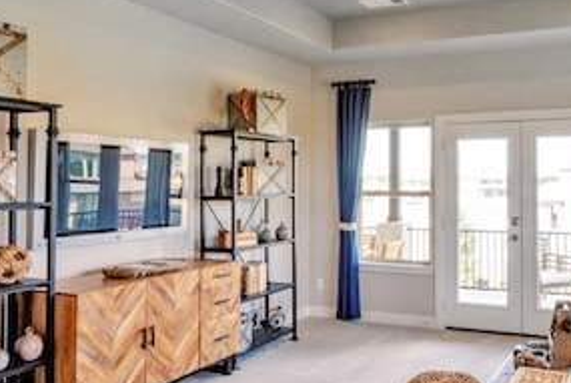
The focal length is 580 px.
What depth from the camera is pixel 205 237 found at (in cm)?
501

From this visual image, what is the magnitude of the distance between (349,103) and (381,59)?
547 mm

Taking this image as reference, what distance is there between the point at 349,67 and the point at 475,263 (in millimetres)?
2379

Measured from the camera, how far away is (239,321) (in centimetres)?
450

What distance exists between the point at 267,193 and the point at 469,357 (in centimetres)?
223

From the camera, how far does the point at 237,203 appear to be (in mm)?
5272

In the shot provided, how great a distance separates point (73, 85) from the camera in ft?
13.2

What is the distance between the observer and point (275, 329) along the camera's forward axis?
5.17 meters

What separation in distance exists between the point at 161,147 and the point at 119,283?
1.17 metres

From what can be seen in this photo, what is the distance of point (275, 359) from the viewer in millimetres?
4717

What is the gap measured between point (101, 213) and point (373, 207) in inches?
112

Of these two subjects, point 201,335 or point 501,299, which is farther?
point 501,299

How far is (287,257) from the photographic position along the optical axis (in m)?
5.93

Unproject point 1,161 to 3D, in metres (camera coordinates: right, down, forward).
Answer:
(-1.37, -0.14, 3.28)

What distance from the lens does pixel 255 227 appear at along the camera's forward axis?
5.45 m

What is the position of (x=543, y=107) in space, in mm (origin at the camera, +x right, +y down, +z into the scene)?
(2366, -776, 4983)

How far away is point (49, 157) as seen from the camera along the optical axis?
3.45m

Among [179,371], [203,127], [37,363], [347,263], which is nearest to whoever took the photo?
[37,363]

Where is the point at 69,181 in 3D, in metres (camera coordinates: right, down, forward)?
(-1.27, -0.05, 3.93)

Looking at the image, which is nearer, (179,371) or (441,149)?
(179,371)

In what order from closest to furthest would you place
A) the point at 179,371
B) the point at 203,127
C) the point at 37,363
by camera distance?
the point at 37,363
the point at 179,371
the point at 203,127

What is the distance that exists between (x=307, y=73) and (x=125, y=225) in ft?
9.18

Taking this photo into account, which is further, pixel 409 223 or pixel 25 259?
pixel 409 223
